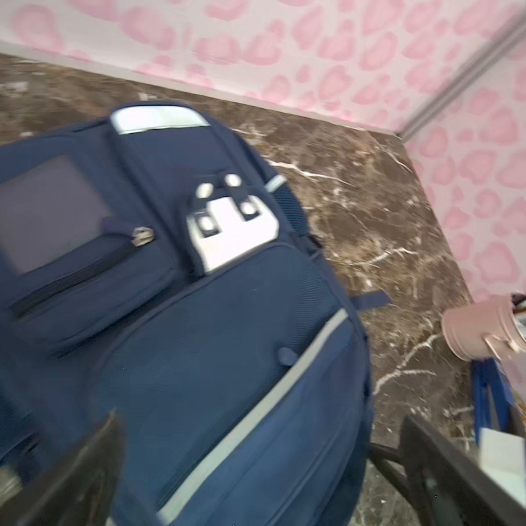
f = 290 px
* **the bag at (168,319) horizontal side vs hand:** left
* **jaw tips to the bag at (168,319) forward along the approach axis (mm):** 128
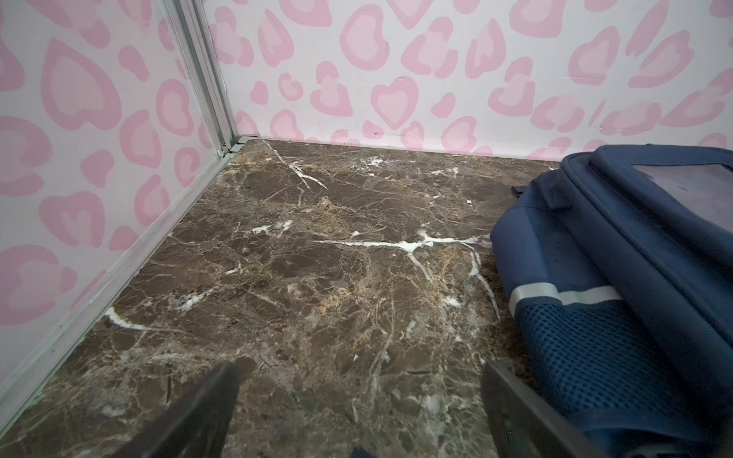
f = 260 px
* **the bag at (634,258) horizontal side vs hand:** right
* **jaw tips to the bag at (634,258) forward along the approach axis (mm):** 74
